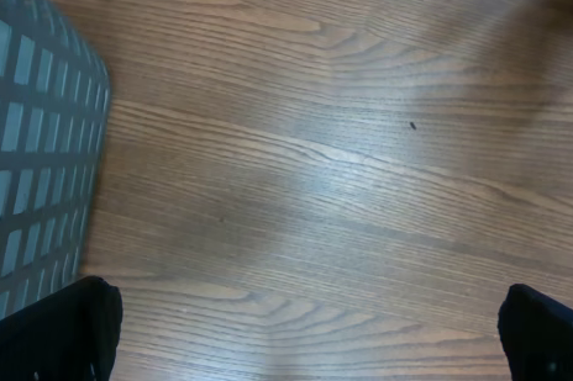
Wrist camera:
In the photo, the grey slotted basket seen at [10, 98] is found to the left of the gripper.
The camera is separated from the grey slotted basket by 8.2 inches.
The up/down offset of the grey slotted basket from the tool axis, in the gripper's frame, is 0.4 inches up.
